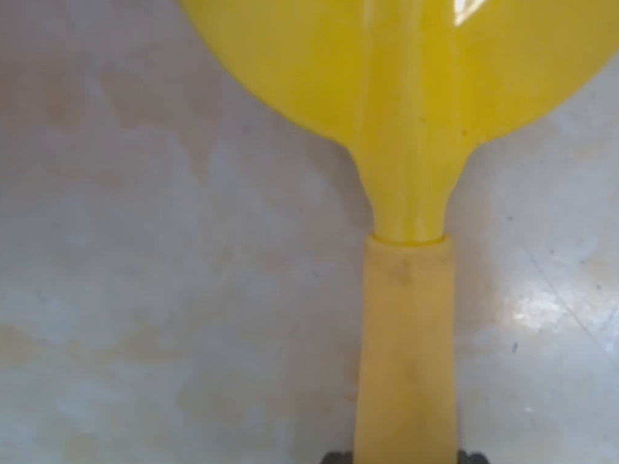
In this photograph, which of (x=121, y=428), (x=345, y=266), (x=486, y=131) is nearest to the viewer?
(x=486, y=131)

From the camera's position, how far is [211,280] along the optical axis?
0.090m

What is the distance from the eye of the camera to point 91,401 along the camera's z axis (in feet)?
0.342

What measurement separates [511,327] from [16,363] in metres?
0.108

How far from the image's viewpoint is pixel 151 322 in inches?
3.77

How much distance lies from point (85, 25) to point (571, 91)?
84 mm

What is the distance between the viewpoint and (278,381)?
0.095 m

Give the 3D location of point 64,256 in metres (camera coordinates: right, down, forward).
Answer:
(-0.047, 0.005, 0.094)

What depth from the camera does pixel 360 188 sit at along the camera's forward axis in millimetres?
79

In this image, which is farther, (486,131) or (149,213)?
(149,213)

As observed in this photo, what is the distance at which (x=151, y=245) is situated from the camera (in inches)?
3.55

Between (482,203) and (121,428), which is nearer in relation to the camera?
(482,203)

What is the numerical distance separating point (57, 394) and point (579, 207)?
0.391 feet

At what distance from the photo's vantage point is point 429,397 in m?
0.070

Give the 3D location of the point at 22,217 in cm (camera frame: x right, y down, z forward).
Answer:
(-5.4, -0.3, 9.3)

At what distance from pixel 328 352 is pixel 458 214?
4.0 cm

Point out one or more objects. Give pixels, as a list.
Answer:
- yellow scoop (416, 4)

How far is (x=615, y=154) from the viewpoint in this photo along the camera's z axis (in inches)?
2.68
